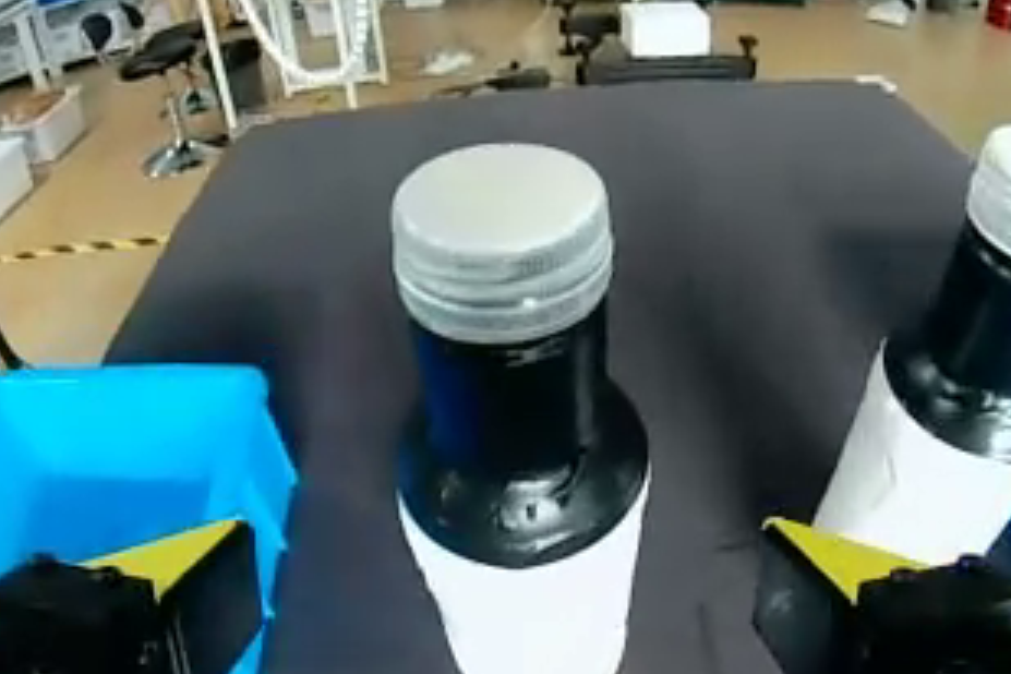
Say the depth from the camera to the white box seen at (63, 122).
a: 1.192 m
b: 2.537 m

b

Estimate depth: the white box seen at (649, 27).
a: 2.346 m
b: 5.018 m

a

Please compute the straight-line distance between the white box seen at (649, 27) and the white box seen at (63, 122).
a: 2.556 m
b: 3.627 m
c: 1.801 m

a

